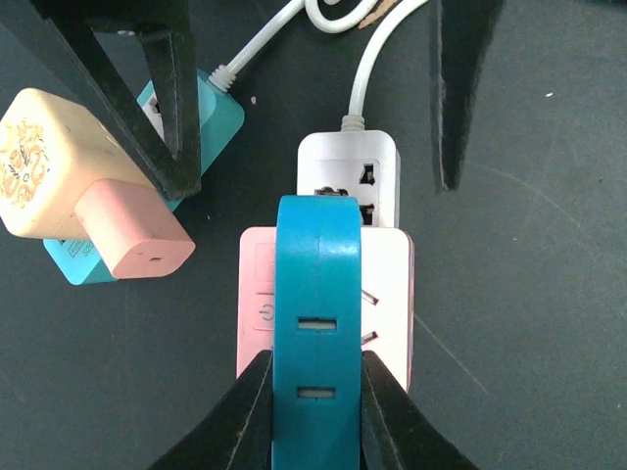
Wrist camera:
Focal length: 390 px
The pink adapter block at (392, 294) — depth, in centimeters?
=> I'd say 11.6 cm.
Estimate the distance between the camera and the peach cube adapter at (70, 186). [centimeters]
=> Around 17.6 cm.
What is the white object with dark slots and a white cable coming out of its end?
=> It is a power strip with sockets.
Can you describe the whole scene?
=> A dark, scuffed surface is seen from above, with black gripper parts at the top and bottom of the view. A glossy blue piece with two slots is in the middle, over a pale pink block and beside a white socket strip. To the left, a cream and pink block sits on a teal strip, and white cables run along the top.
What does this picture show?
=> A robot or hand-held gripper is over a dark surface with power strips and colourful plastic blocks on it.
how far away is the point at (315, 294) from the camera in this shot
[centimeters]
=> The depth is 7.4 cm.
